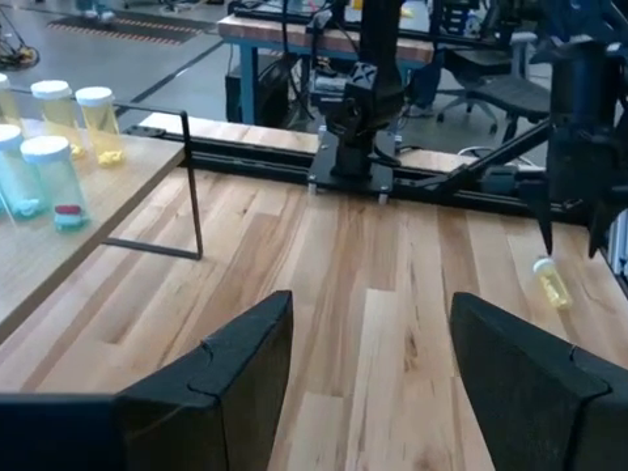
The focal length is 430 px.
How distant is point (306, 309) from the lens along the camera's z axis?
1.476ft

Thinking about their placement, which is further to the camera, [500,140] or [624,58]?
[500,140]

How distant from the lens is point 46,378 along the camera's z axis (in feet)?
1.224

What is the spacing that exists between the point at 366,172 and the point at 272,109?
157.8 cm

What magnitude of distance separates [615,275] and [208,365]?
1.998 feet

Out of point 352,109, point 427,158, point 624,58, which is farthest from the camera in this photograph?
point 427,158

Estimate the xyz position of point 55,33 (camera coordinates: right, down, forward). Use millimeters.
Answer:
(-2359, -1852, 4024)

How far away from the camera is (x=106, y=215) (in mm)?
324

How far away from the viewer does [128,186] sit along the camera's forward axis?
35.7 centimetres

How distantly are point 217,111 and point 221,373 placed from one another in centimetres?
299.9

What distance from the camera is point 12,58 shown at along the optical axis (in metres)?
3.310

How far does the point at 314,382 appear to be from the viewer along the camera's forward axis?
0.380 meters

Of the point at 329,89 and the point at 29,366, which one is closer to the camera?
the point at 29,366

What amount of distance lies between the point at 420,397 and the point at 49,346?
34.1cm

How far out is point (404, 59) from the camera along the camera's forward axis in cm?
147.3

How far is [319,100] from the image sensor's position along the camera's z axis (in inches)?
23.31

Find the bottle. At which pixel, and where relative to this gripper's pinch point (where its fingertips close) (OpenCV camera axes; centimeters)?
[552,283], offset (26.9, 3.7, 37.8)

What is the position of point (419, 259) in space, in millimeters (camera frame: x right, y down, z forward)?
(133, 30, 526)
